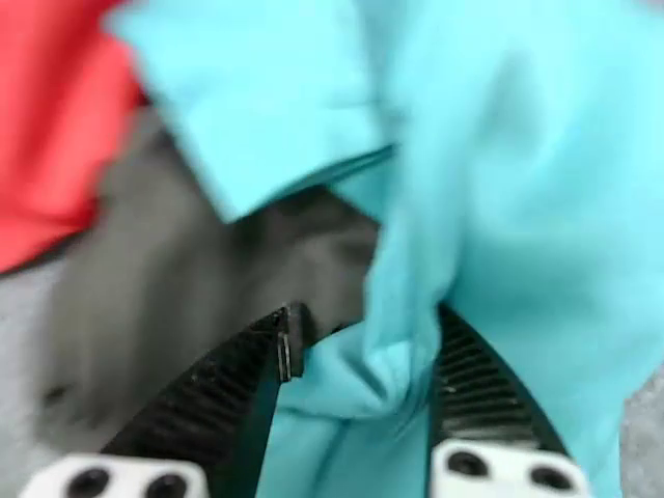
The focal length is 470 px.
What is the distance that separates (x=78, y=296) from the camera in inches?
5.63

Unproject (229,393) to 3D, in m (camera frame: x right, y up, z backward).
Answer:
(-0.019, -0.032, -0.100)

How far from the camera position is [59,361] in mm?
145

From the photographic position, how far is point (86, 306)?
14.3 centimetres

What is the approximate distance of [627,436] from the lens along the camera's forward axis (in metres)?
0.17

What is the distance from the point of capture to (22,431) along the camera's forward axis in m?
0.14

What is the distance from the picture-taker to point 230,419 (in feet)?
0.30

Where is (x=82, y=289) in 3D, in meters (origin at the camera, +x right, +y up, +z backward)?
(-0.071, -0.014, -0.142)

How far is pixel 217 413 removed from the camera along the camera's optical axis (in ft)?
0.31

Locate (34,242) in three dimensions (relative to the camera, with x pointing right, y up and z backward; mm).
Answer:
(-84, 0, -140)

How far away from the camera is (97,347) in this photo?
14.4cm

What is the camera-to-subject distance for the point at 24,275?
0.14 metres
